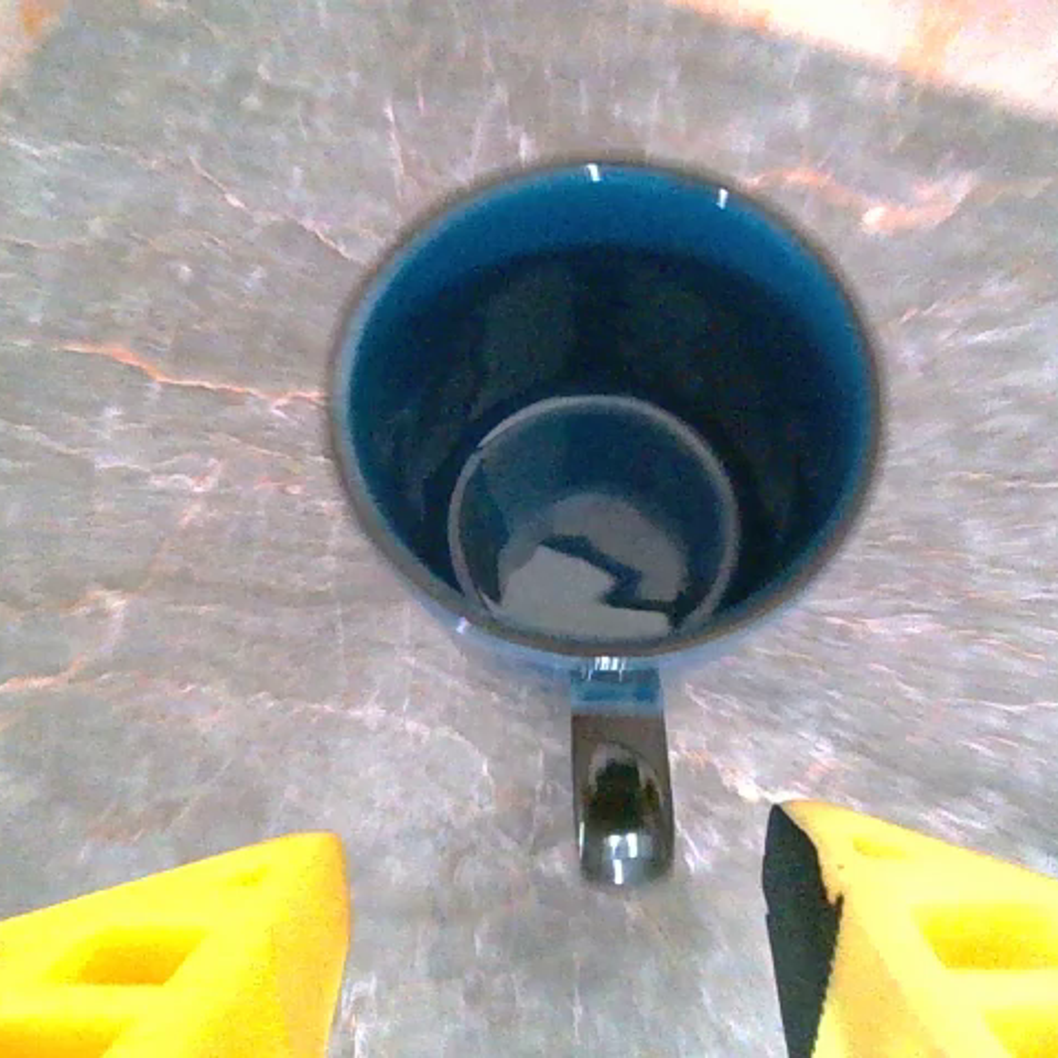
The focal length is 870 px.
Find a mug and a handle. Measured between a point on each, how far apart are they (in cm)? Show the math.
Mug: at (605, 408), depth ≈ 22.0 cm
Handle: at (624, 814), depth ≈ 12.7 cm
Offset in the image plane ≈ 7.3 cm
Depth offset = 22.0 - 12.7 = 9.3 cm
Total distance = sqrt(offset in the image plane^2 + depth offset^2) = sqrt(7.3^2 + 9.3^2) = 11.8 cm
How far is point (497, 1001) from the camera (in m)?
0.189
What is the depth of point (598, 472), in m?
0.222
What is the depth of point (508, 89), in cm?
26.6
